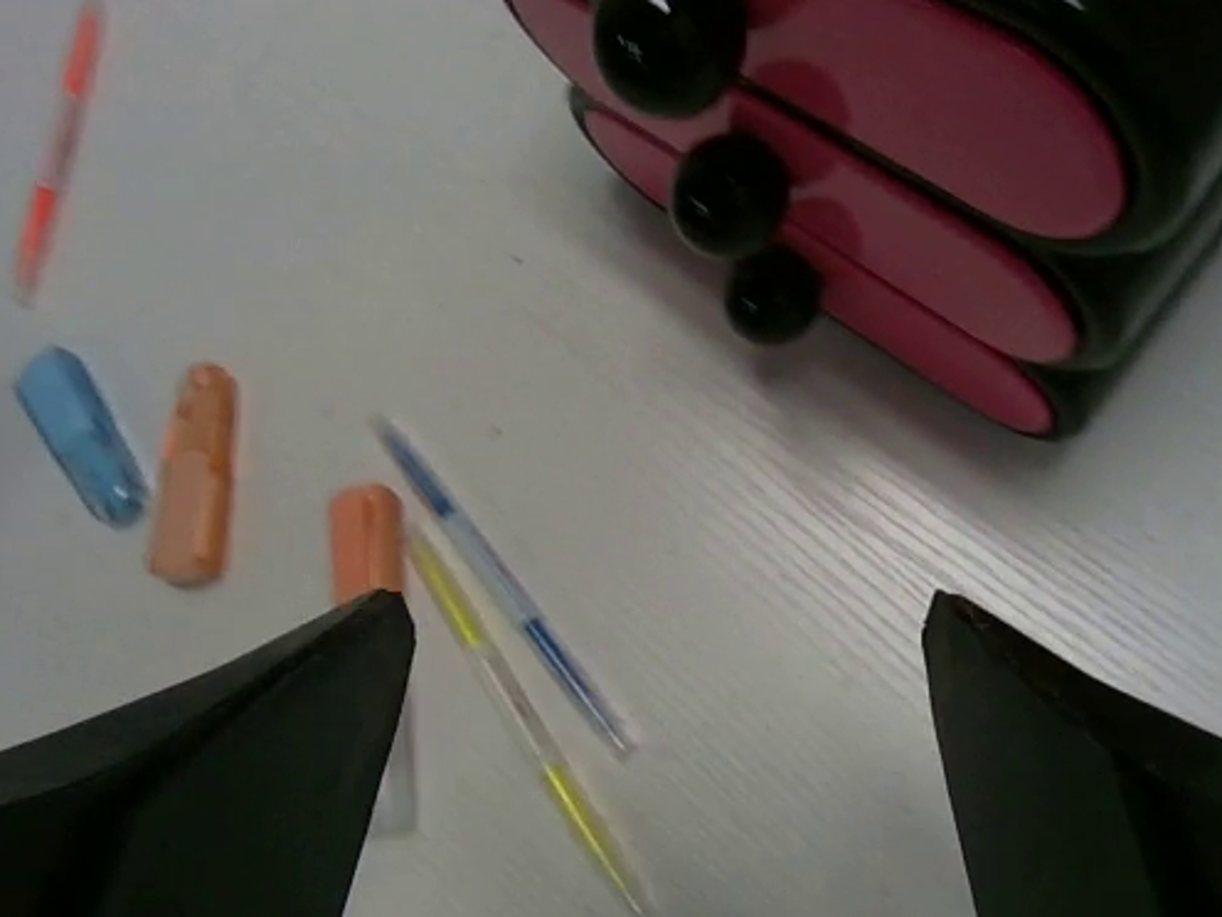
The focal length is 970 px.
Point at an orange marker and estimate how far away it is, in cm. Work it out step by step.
Position in the image: (190, 543)
Edge pixels: (184, 586), (209, 365)
Span in pixels = √((209 − 184)² + (586 − 365)²) = 222 px
Physical span ≈ 8.6 cm
Distance = focal length × physical span ÷ span in pixels = 970 × 8.6 ÷ 222 = 37.6 cm
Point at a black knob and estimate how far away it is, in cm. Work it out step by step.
Position in the image: (671, 13)
Edge pixels: (594, 33), (745, 33)
Span in pixels = 745 − 594 = 151 px
Physical span ≈ 2.9 cm
Distance = focal length × physical span ÷ span in pixels = 970 × 2.9 ÷ 151 = 18.6 cm
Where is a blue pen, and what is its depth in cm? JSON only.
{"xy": [506, 592], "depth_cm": 32.6}
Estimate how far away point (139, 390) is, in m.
0.39
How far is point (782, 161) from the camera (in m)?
0.23
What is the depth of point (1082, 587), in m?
0.29
